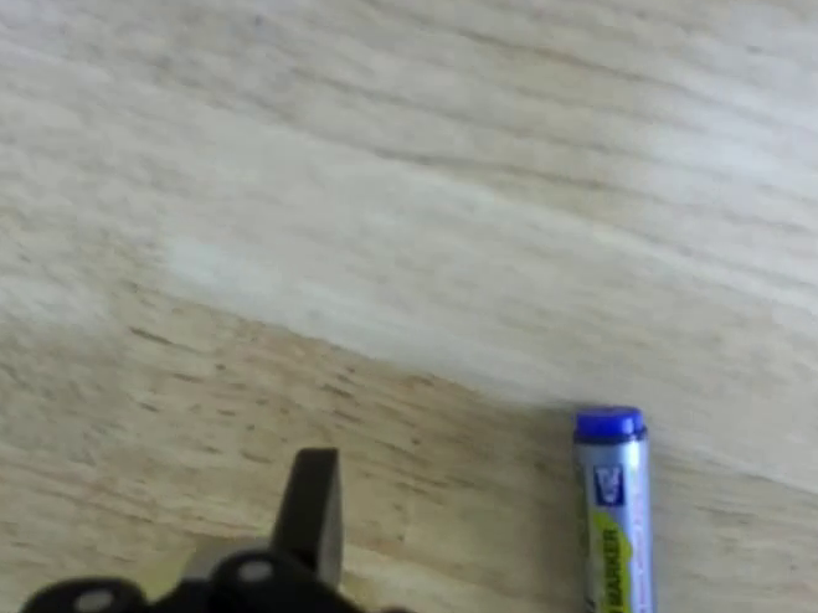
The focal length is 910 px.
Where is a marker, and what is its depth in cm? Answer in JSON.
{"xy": [618, 549], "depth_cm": 23.8}
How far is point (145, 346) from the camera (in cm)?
24.8
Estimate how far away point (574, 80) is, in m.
0.232
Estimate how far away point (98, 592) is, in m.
0.108
